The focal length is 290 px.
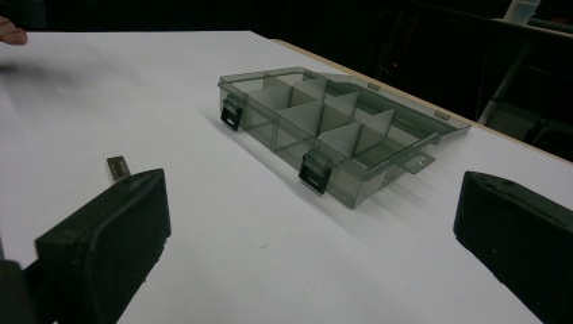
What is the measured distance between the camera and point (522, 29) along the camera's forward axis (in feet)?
3.474

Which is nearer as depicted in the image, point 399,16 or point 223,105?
point 223,105

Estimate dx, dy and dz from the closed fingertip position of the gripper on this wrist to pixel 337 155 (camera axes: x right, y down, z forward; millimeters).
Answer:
(29, -11, 106)

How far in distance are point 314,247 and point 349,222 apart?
1.59 inches

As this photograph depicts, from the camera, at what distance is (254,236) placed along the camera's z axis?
0.198 m

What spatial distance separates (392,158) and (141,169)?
0.654 feet

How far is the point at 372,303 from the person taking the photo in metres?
0.172

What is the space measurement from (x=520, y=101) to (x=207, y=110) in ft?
4.975

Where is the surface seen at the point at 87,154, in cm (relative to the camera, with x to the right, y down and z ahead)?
(-16.4, -0.6, 24.0)

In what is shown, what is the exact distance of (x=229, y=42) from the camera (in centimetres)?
59.5

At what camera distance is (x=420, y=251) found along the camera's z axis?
211 millimetres

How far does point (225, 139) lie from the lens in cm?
29.3

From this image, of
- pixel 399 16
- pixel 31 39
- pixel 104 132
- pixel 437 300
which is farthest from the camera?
pixel 399 16

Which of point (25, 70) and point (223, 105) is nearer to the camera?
point (223, 105)

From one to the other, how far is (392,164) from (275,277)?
122 millimetres

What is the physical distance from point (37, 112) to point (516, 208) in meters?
0.365

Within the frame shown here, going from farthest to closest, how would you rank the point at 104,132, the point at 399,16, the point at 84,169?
the point at 399,16 → the point at 104,132 → the point at 84,169

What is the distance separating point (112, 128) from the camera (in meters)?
0.277

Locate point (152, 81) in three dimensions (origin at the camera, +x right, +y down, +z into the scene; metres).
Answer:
(-0.175, -0.105, 0.383)

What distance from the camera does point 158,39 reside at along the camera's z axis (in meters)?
0.538

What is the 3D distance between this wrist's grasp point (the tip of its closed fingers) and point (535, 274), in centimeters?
6.9

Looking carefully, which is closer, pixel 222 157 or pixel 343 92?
pixel 222 157

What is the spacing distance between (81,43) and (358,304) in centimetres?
53.4

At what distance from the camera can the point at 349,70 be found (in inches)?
23.21

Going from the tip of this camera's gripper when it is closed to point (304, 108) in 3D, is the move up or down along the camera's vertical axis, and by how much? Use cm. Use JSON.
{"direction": "up", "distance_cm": 5.7}

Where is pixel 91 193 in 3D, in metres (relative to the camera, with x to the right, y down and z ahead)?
(-0.138, 0.023, 0.206)

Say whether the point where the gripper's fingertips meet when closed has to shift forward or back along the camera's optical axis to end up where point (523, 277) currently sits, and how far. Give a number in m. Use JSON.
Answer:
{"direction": "back", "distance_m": 0.047}
